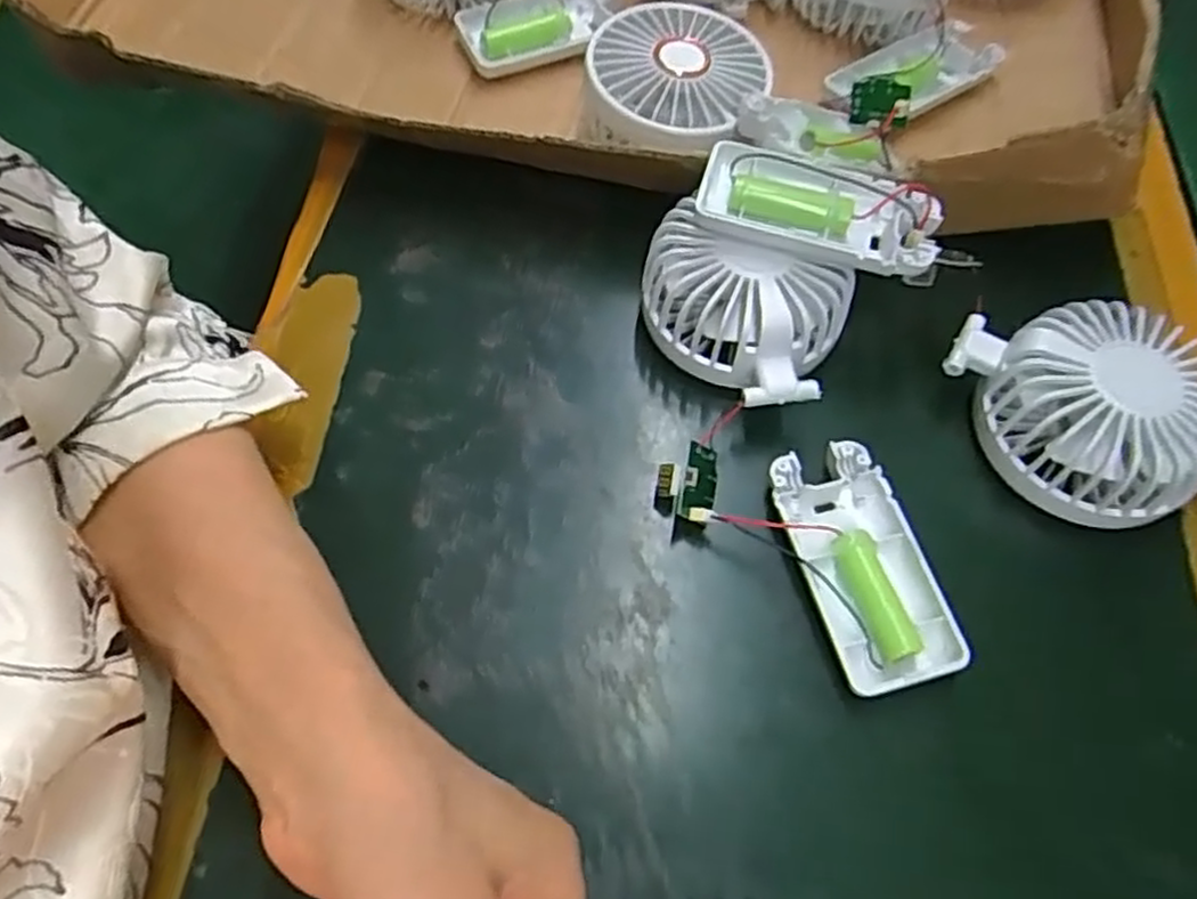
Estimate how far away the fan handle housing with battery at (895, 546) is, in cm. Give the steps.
Edges: (830, 441), (930, 680)
True size: about 9.8 cm
Size in pixels = sqrt((930 - 830)^2 + (680 - 441)^2) = 259 px
Focal length: about 840 px
Distance = focal length * true size / size in pixels = 840 * 9.8 / 259 = 31.8 cm
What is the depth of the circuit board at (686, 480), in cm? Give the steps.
Edges: (694, 440), (694, 523)
True size: about 3.3 cm
Size in pixels = 523 - 440 = 83 px
Distance = focal length * true size / size in pixels = 840 * 3.3 / 83 = 33.4 cm
